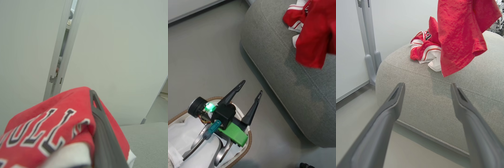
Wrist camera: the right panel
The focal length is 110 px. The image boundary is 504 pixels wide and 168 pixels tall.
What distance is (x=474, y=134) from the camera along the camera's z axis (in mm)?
63

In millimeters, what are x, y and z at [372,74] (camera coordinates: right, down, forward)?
(-285, -61, 696)

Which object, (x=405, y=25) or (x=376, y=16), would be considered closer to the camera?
(x=376, y=16)

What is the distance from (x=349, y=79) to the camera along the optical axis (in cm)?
59.0

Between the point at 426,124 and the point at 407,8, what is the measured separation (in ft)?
2.573

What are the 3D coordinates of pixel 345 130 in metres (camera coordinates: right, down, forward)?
(-0.334, 0.210, 0.515)

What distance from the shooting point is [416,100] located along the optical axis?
35.4cm

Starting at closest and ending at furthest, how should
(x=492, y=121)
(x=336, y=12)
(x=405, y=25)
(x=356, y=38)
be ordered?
(x=492, y=121) → (x=336, y=12) → (x=356, y=38) → (x=405, y=25)

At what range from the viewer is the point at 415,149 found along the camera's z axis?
1.563 ft

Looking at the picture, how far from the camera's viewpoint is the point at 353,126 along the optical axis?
53.5 centimetres

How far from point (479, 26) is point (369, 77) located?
64.5 centimetres

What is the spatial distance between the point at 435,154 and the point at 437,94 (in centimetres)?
29.6

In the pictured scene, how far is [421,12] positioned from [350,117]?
3.057ft

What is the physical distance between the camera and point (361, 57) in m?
0.606

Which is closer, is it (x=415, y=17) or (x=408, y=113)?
(x=408, y=113)

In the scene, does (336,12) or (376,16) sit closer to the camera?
(336,12)

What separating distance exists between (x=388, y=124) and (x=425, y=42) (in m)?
0.299

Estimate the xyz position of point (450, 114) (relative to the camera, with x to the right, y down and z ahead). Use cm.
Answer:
(8.6, 8.7, 32.2)

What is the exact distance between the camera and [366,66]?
656mm

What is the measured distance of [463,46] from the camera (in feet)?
0.720

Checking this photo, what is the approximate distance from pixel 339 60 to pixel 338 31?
121 mm

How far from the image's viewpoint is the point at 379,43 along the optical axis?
681 millimetres

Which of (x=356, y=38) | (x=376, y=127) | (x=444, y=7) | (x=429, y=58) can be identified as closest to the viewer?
(x=376, y=127)
